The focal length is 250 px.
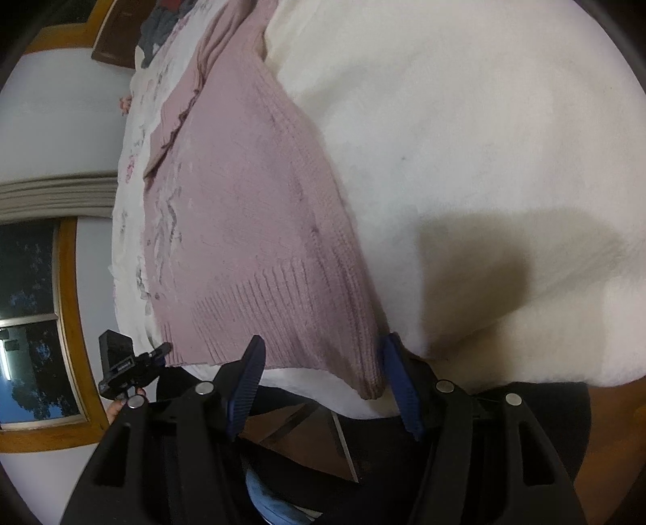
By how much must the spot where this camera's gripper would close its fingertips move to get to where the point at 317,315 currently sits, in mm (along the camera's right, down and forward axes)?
(-4, -16, -2)

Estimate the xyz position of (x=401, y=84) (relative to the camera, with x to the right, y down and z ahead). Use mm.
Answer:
(32, -78, 75)

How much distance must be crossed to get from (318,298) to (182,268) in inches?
8.10

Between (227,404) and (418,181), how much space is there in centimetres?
10.1

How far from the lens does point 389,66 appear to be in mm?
76

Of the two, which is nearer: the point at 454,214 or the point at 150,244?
the point at 454,214

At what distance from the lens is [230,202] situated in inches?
6.64

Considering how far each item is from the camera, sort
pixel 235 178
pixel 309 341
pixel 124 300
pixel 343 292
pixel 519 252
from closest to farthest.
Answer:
pixel 519 252, pixel 343 292, pixel 309 341, pixel 235 178, pixel 124 300

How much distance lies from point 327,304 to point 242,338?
0.103m

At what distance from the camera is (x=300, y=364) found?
0.507 feet

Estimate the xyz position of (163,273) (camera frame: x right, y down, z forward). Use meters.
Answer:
(-0.233, -0.003, 0.310)

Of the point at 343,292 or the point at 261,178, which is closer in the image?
the point at 343,292

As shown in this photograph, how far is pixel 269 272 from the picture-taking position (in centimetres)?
14.7

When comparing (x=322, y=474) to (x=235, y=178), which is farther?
(x=322, y=474)

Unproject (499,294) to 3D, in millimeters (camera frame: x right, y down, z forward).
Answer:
(61, 7, 69)

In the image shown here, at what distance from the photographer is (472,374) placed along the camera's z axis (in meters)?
0.081

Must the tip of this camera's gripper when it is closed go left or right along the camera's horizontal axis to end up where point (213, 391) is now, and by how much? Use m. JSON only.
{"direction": "left", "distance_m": 0.038}

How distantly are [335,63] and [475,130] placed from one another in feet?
0.252

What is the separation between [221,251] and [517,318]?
0.636ft

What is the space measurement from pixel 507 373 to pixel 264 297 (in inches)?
5.50

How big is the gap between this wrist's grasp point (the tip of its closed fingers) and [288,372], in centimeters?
6.1

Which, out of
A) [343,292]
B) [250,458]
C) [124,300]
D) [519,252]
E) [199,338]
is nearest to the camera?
[519,252]

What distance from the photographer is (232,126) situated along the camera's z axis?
0.517 feet

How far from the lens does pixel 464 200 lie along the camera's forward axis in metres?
0.071

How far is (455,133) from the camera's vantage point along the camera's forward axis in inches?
2.68

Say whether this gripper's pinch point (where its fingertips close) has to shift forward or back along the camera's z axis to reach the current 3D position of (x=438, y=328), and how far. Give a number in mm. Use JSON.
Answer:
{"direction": "back", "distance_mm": 43}

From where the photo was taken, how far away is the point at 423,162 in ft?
0.255
